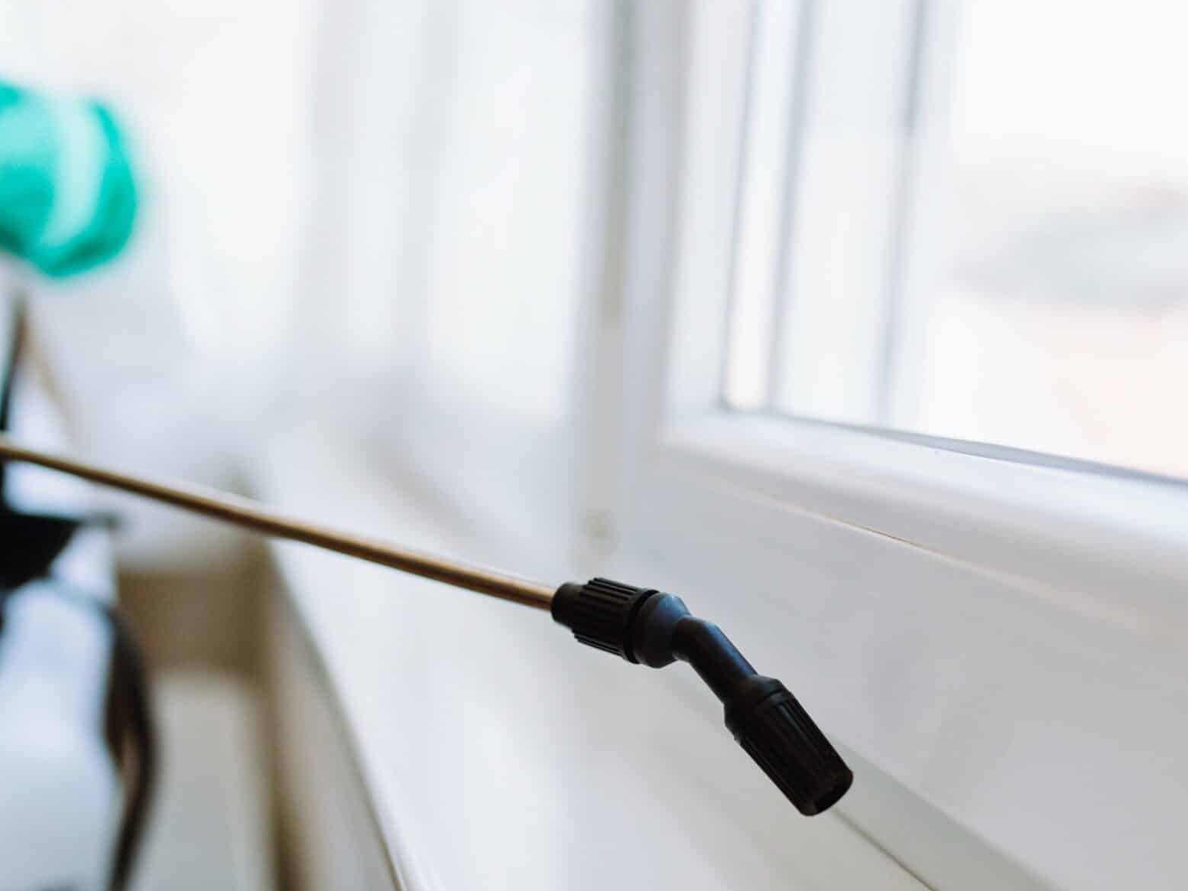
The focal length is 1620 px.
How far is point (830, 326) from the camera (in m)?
0.513
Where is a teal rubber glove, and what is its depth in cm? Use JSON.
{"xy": [17, 165], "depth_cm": 69.3}
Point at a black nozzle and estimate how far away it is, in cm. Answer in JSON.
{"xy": [725, 676], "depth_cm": 31.1}
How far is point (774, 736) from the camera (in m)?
0.300
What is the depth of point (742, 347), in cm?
52.8
